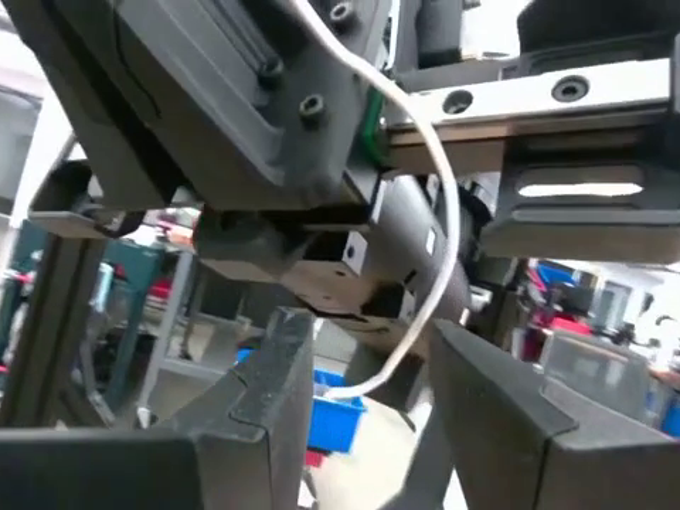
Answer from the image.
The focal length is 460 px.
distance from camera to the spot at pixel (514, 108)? About 82 mm from the camera.
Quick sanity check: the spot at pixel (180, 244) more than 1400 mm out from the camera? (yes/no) yes
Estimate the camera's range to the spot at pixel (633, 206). Approximately 69 mm.
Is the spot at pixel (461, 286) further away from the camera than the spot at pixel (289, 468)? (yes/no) yes
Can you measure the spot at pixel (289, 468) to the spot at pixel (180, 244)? I'd say 2214 mm.
